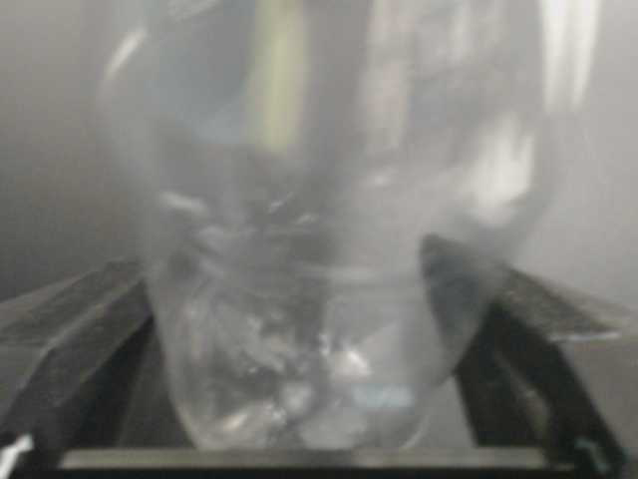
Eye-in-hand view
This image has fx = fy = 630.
The real-world distance between pixel (x=45, y=147) and pixel (x=635, y=156) is approximately 13 centimeters.
The real-world distance between pixel (x=635, y=62) and pixel (x=633, y=152) is approximately 2 centimeters.
Seen from the camera, pixel (x=635, y=62) lies at a depth of 15 centimeters.
The range from the camera to pixel (x=45, y=147) is 14 centimeters.
